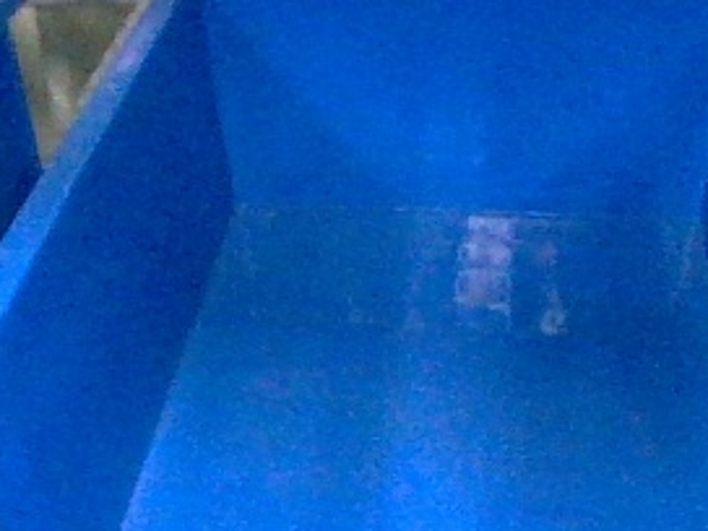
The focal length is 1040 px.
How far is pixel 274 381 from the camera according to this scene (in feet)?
1.956

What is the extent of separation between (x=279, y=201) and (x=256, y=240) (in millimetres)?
34

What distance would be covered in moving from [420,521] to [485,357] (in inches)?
5.09

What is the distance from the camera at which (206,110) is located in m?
0.655

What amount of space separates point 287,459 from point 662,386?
0.215 meters

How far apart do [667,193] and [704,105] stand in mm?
65

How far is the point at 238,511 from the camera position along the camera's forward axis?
516 mm

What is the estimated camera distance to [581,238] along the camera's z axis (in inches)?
27.21

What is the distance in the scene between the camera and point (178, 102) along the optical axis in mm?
605

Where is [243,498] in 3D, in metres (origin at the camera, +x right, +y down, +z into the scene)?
(-0.056, 0.119, 0.524)

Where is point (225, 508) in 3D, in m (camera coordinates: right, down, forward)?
(-0.065, 0.123, 0.518)

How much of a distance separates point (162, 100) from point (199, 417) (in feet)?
0.580

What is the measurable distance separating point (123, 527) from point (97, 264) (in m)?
0.133

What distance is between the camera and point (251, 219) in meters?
0.722

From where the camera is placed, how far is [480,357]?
0.607 meters

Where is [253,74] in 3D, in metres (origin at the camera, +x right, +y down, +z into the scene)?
(-0.064, -0.121, 0.663)

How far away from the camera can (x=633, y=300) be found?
645mm

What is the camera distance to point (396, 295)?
0.653 metres
